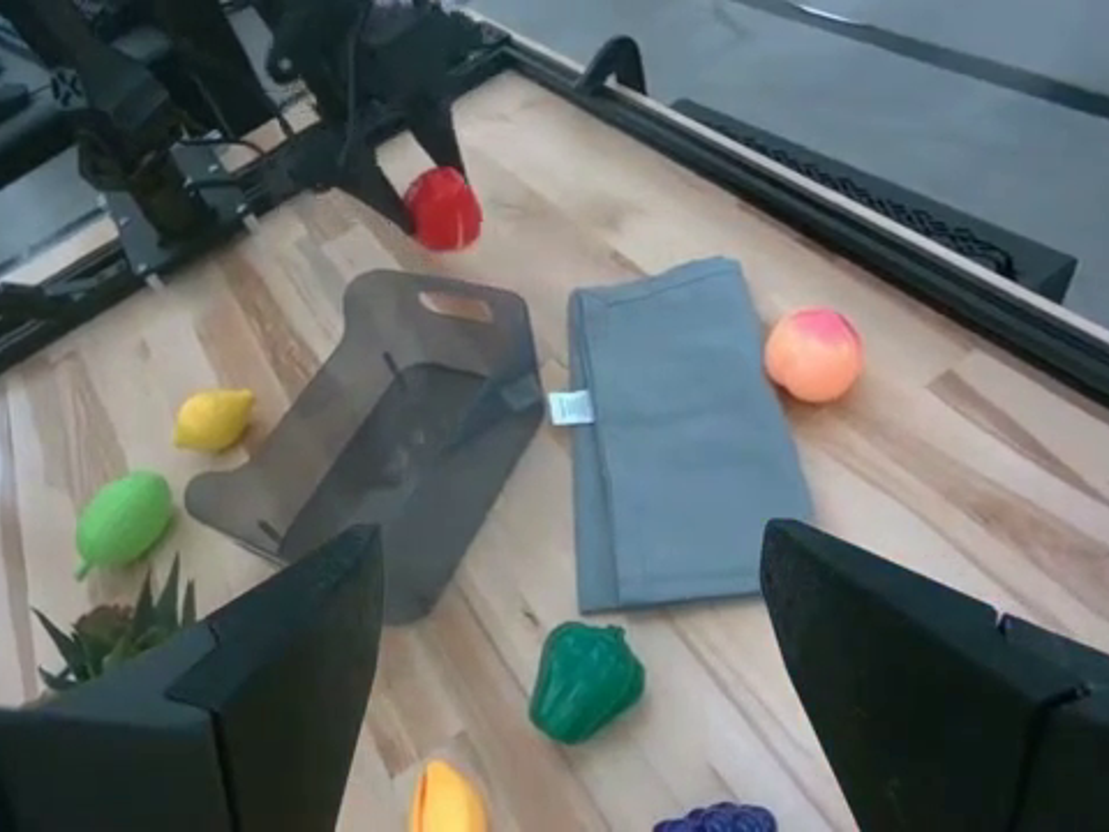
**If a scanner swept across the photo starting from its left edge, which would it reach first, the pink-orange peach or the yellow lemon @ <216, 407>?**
the yellow lemon

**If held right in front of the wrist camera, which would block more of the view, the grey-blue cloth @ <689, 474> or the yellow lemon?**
the grey-blue cloth

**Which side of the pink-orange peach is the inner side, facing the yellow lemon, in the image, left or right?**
left

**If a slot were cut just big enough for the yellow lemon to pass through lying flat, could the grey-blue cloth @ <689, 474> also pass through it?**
no

